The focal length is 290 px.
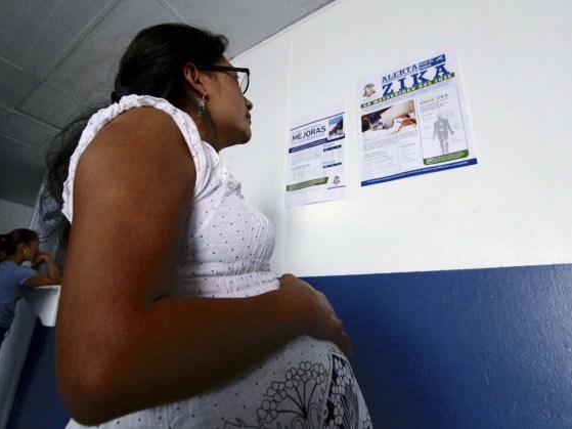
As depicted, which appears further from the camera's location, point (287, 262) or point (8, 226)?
point (8, 226)

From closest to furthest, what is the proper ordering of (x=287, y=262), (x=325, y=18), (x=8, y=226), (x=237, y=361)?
(x=237, y=361) → (x=287, y=262) → (x=325, y=18) → (x=8, y=226)

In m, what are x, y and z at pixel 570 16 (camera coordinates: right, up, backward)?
(0.80, 0.56, -0.81)

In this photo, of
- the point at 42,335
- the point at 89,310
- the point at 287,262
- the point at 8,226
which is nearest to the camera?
the point at 89,310

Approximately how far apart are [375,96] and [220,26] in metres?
1.02

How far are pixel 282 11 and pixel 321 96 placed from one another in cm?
59

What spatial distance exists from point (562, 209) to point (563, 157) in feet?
0.46

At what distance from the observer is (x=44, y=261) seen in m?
2.35

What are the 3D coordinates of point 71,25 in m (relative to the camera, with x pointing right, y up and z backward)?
(-1.22, 1.07, -1.64)

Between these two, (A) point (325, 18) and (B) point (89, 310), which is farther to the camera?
(A) point (325, 18)

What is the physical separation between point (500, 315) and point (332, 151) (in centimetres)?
75

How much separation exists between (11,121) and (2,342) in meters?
1.93

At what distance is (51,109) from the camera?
2434 millimetres

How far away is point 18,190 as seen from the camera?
445 cm

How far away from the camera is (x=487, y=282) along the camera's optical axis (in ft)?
2.43

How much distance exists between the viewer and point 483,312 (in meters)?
0.73

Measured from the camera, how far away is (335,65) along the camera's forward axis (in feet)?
4.13

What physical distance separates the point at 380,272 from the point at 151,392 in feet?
2.49

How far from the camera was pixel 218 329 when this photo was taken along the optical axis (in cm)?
33

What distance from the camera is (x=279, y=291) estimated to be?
0.45 m

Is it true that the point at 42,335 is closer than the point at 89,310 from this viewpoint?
No

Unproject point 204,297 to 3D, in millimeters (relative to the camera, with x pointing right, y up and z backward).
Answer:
(-109, -111, -386)

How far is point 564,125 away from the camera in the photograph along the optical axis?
75cm
